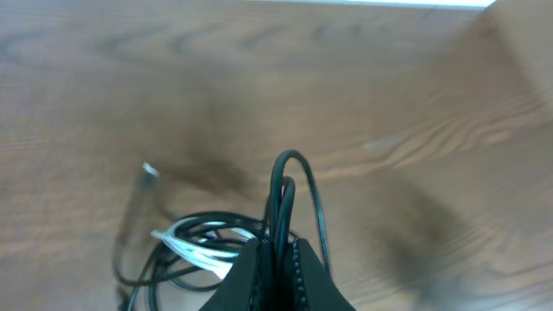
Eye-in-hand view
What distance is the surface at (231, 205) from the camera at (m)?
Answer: Roughly 0.354 metres.
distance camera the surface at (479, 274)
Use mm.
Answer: That's 436 millimetres.
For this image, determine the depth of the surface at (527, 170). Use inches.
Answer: The depth is 22.0 inches.
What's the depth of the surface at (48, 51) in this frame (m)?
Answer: The surface at (48, 51) sits about 0.348 metres away.
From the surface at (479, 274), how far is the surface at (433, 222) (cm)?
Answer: 10.8 centimetres
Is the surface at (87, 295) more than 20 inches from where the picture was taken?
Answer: no
